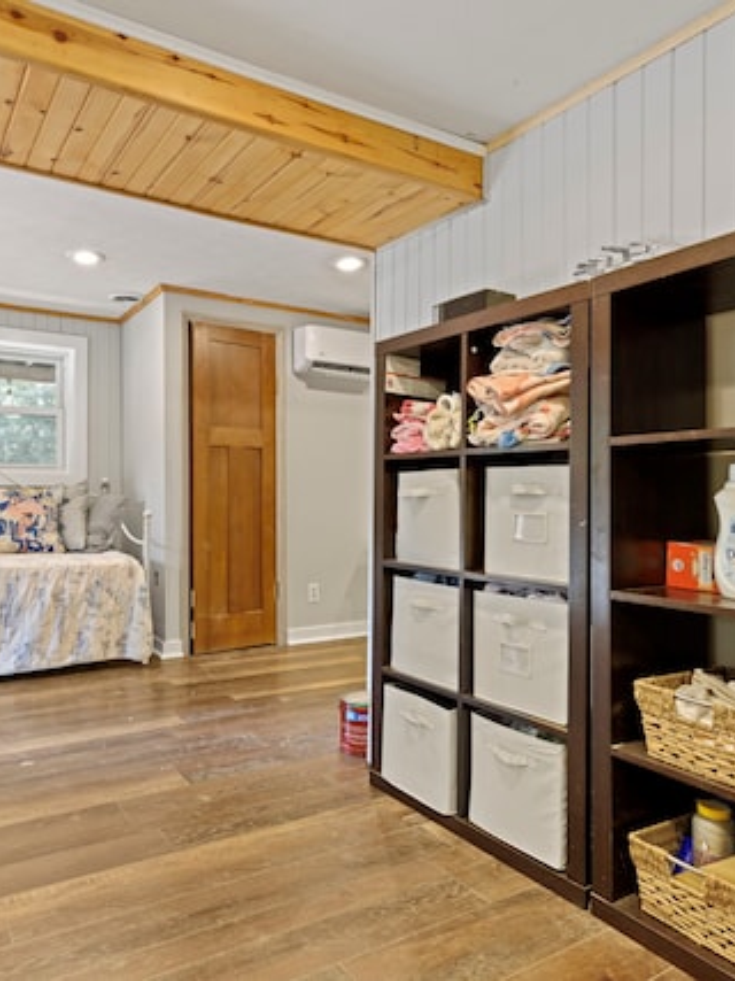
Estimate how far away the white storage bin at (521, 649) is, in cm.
181.2
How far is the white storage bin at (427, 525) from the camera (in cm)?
215.6
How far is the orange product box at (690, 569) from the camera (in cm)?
160.2
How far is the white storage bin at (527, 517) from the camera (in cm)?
182.5
